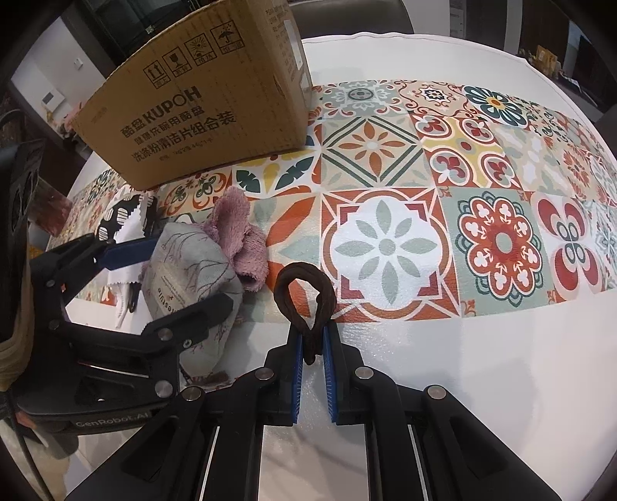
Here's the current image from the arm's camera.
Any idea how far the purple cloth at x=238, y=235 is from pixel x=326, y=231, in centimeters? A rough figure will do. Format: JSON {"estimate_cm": 6}
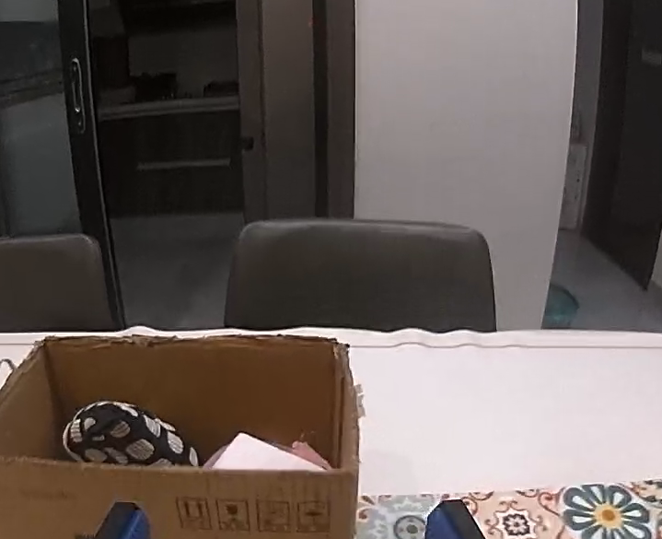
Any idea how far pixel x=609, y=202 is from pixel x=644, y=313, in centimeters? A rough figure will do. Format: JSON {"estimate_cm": 111}
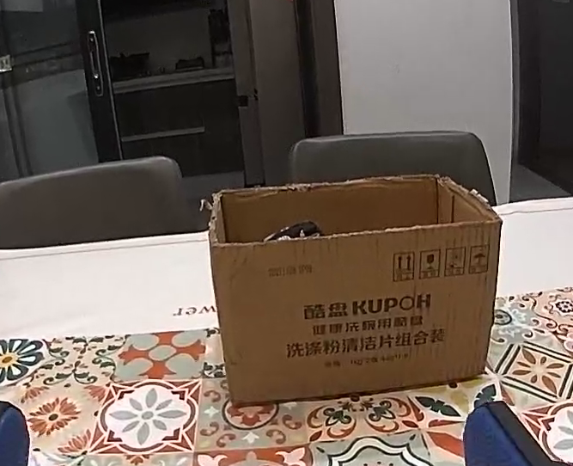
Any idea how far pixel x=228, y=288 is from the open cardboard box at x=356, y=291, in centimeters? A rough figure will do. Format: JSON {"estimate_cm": 10}
